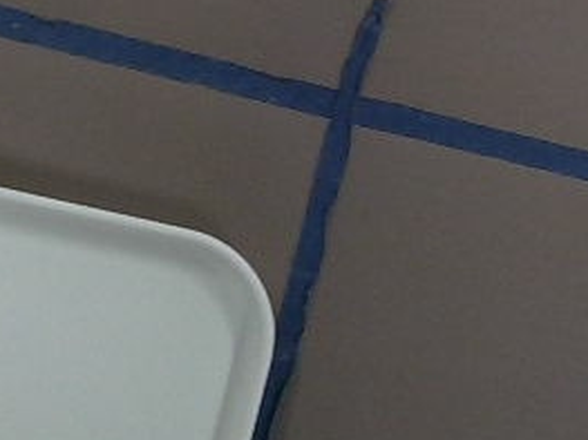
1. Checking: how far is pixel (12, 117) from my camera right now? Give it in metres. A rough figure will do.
0.33
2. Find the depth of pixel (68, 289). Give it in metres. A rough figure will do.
0.34
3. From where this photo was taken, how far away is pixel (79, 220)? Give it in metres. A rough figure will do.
0.33
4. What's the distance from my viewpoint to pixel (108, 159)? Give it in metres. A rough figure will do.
0.34
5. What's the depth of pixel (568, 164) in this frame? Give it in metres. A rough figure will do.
0.35
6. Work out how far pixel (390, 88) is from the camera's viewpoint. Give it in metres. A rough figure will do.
0.34
